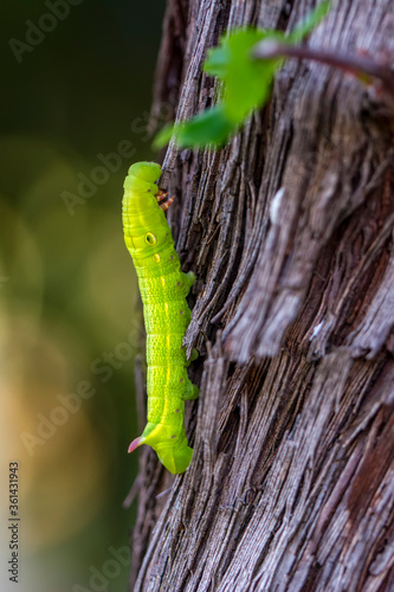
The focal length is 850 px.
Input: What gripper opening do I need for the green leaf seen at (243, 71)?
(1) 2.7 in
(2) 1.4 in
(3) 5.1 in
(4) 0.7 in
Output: (4) 0.7 in
